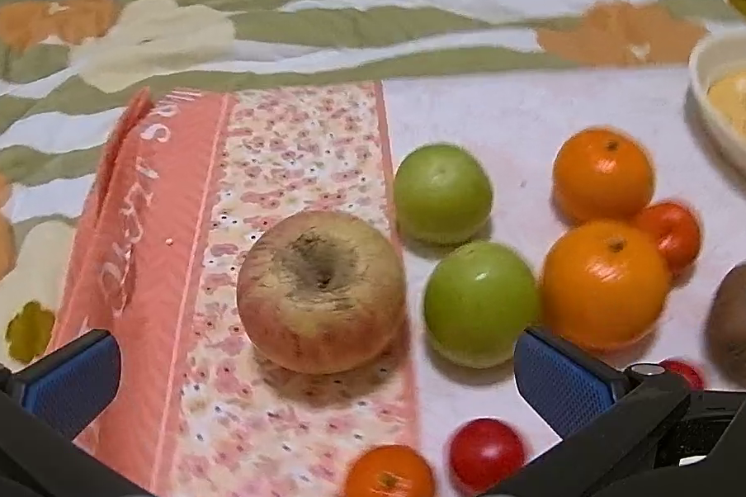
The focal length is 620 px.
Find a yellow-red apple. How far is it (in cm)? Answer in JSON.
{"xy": [320, 292], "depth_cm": 24.2}
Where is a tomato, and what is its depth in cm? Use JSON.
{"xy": [485, 453], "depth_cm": 21.4}
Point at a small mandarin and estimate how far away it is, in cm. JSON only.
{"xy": [603, 174], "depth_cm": 29.5}
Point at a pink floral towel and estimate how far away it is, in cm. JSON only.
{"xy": [304, 150], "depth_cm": 39.8}
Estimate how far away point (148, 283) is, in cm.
32.6
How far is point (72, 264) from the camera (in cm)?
27.8
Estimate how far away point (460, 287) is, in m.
0.248
